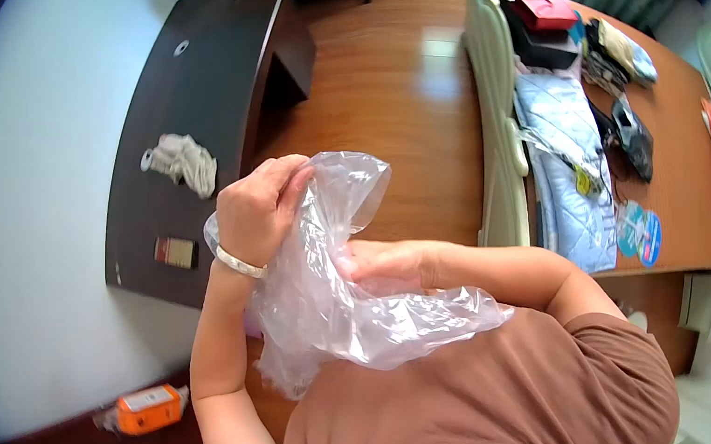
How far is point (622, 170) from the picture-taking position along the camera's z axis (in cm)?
75.5

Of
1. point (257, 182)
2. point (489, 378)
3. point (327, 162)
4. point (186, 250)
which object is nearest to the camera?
point (489, 378)

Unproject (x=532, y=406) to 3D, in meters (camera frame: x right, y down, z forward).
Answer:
(0.125, 0.132, 0.143)

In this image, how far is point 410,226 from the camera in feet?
4.250

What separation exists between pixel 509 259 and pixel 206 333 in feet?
1.181

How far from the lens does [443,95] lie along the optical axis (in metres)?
1.740

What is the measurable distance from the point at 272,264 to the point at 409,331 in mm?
173

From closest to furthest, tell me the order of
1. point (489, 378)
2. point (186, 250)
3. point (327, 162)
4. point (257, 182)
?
point (489, 378)
point (257, 182)
point (327, 162)
point (186, 250)

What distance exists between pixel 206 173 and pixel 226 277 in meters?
0.534

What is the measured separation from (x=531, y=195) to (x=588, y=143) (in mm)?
278

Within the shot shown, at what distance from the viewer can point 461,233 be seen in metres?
1.272

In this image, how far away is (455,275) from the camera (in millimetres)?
304

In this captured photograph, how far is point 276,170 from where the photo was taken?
0.256 meters

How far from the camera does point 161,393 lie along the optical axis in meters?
0.787

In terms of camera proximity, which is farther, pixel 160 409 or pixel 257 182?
pixel 160 409

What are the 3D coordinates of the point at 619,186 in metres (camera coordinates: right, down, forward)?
(1.031, -0.160, 0.756)

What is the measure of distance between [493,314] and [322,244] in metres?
0.149

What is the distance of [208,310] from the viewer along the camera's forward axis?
273 millimetres

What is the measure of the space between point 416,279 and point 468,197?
1123mm

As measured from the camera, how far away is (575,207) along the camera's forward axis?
640 millimetres

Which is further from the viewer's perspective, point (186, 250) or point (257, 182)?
point (186, 250)

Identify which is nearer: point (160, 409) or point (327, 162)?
point (327, 162)

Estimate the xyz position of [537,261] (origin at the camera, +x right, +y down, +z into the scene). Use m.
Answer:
(0.215, 0.045, 0.287)
